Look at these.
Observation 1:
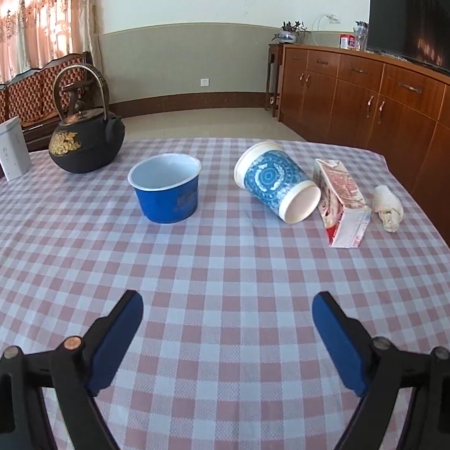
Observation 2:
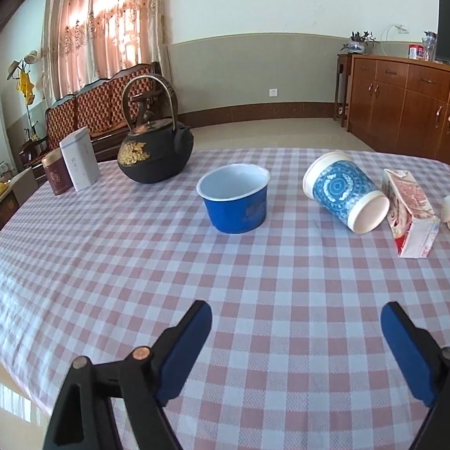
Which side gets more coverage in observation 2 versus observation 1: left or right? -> Left.
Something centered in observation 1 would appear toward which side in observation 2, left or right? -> Right.
